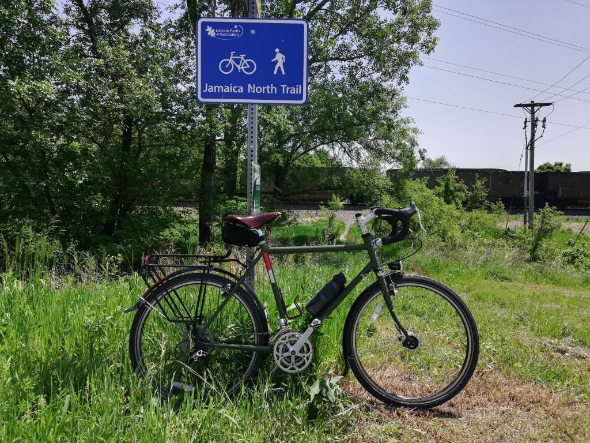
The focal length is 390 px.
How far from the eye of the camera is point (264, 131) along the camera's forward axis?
40.9ft

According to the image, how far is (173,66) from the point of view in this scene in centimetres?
1162

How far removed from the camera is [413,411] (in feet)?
7.85

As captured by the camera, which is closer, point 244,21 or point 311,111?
point 244,21

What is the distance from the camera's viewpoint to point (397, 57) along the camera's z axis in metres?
14.9

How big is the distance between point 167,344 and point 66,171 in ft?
31.7

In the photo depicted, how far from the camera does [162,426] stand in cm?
174

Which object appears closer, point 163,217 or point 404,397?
point 404,397

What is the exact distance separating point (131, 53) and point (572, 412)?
41.2ft

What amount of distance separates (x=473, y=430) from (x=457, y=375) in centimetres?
34

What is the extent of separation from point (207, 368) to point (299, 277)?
1834 millimetres

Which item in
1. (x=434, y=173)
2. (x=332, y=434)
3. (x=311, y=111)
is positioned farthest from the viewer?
(x=434, y=173)

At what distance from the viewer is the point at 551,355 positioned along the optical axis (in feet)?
10.7

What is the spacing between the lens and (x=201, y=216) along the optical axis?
13.1 meters

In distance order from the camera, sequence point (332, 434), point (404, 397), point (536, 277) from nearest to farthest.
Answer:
1. point (332, 434)
2. point (404, 397)
3. point (536, 277)

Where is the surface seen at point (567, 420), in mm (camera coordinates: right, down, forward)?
(1603, 1172, 2322)

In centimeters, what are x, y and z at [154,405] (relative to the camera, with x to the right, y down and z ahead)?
(-66, 87, 187)

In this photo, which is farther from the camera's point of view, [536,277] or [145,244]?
[145,244]

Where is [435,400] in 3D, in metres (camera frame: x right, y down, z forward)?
(0.87, 1.10, 2.43)

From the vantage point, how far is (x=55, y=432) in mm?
1677

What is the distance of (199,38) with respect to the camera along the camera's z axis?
2594 mm

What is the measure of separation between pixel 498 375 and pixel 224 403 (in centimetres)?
195

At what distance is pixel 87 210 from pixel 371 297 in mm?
10445
